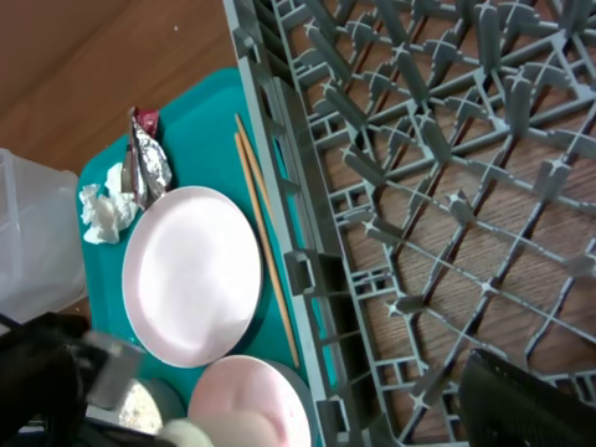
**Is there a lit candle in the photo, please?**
No, there is no lit candle in view.

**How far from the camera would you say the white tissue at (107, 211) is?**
roughly 46 centimetres

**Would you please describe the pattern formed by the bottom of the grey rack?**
It forms an open lattice of crisscrossing bars with upright pegs.

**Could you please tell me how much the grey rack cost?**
I'm sorry, but the photo doesn't show what the rack cost.

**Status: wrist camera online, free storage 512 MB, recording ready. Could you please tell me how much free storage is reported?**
512 MB.

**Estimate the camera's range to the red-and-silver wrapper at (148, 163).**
roughly 44 centimetres

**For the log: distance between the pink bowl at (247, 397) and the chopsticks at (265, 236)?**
roughly 15 centimetres

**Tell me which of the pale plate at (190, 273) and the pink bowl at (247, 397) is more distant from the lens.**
the pale plate

